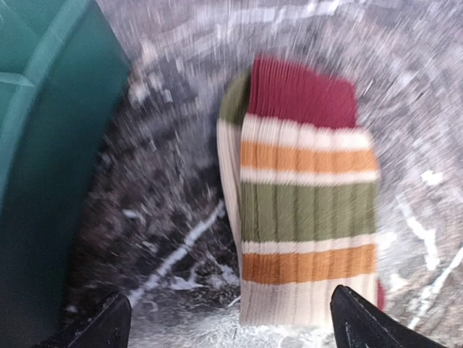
Looking at the image, does the green bin near (65, 64) sit to the right of the end effector? Answer: no
Tool tip moves 1.7 centimetres along its heading. Still short of the green bin near (65, 64) afterwards? Answer: yes
Tell me whether the green bin near (65, 64) is above or below the gripper axis in the wrist view, and how far. Use a full sentence. Answer: In the end effector frame, the vertical misalignment between the approach axis and the green bin near (65, 64) is 9.6 centimetres up.
